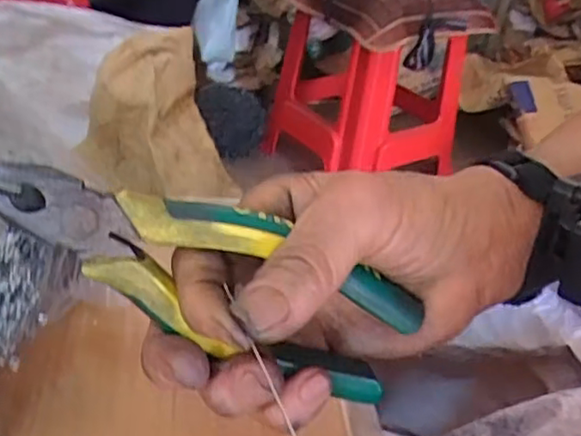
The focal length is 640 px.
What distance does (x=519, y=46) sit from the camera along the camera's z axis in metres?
2.243

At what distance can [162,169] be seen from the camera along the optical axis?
0.444 meters

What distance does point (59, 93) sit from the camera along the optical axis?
52.1 cm

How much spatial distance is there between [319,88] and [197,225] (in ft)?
5.467

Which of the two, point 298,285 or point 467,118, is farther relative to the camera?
point 467,118

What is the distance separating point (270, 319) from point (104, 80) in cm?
33.9

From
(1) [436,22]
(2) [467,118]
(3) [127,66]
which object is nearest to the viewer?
(3) [127,66]

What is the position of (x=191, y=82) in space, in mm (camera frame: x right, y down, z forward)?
(-77, -104, 495)

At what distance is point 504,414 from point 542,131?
1.426m

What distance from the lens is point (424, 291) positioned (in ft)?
0.772

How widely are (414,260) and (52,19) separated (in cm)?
40.6

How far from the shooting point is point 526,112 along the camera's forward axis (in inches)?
73.25

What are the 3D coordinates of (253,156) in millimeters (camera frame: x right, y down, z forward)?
(-104, -172, 1814)

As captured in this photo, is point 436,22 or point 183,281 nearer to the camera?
point 183,281

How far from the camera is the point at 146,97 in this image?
0.452m

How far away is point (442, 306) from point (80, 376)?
6.43 inches

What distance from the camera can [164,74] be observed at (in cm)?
47.7

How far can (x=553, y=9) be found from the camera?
223.2cm

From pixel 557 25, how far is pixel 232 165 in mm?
1311

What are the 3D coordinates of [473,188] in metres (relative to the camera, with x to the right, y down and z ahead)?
(0.070, -0.011, 0.248)

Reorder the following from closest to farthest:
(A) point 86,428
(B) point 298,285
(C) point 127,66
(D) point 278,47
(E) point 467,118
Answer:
(B) point 298,285, (A) point 86,428, (C) point 127,66, (E) point 467,118, (D) point 278,47

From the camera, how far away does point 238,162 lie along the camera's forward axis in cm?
176.2

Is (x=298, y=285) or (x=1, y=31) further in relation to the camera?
(x=1, y=31)
